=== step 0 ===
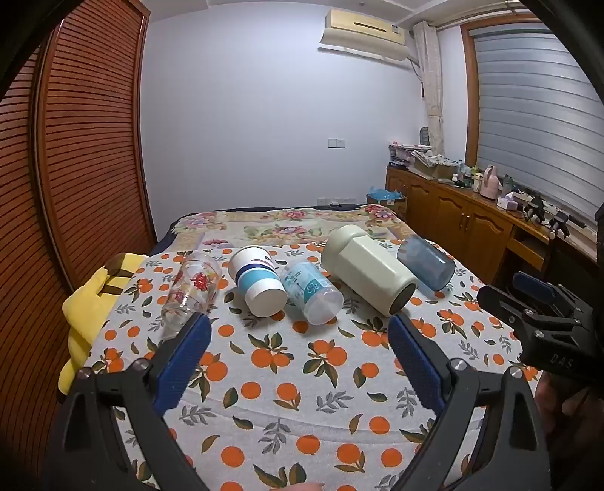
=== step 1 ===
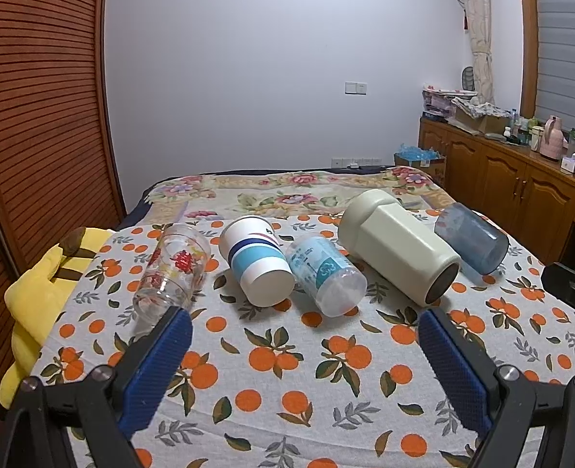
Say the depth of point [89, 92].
894 millimeters
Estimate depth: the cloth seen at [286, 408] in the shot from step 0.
188 millimeters
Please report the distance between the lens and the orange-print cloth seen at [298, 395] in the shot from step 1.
216 millimeters
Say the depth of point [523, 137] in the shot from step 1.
1419 millimeters
